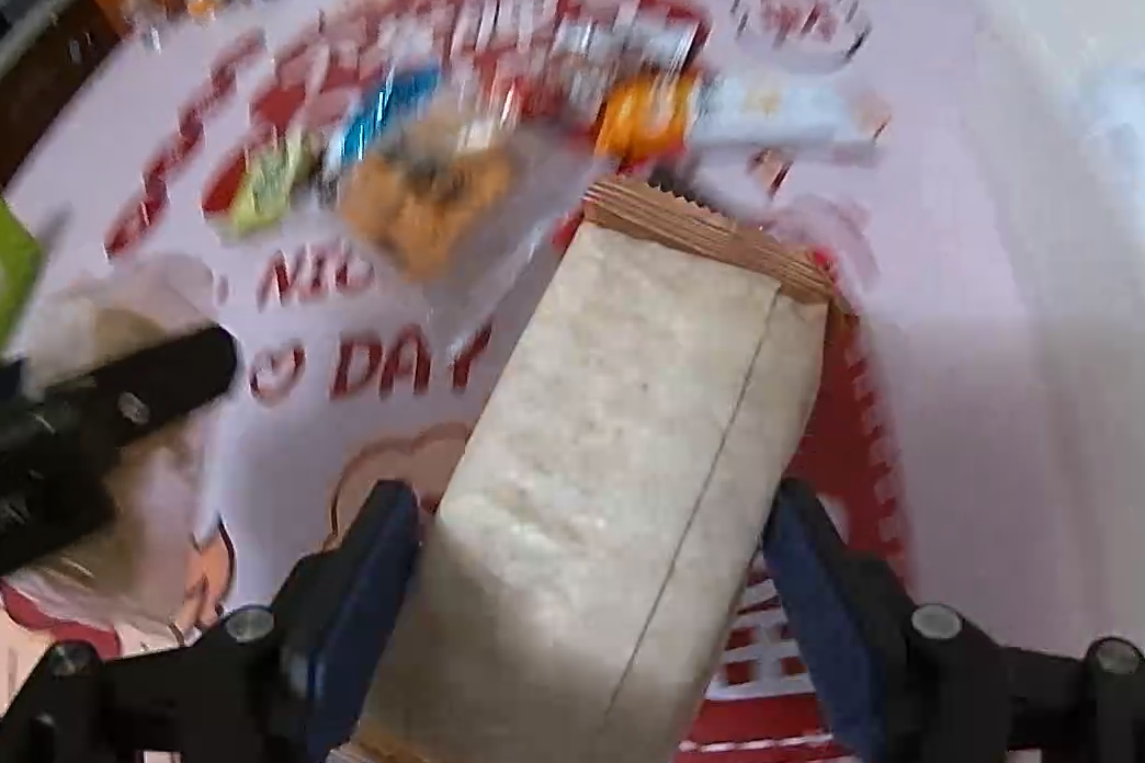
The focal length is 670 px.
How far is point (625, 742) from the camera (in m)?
0.093
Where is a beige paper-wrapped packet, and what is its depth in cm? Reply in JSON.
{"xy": [554, 650], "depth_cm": 10.0}
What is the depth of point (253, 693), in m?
0.061
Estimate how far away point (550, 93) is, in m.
0.323
